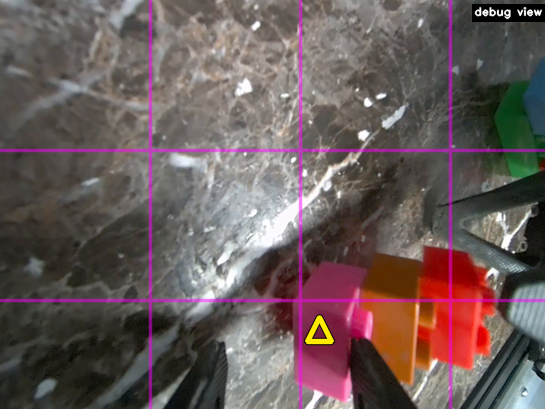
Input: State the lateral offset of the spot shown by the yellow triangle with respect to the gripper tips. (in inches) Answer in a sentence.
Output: That's 0.5 inches right.
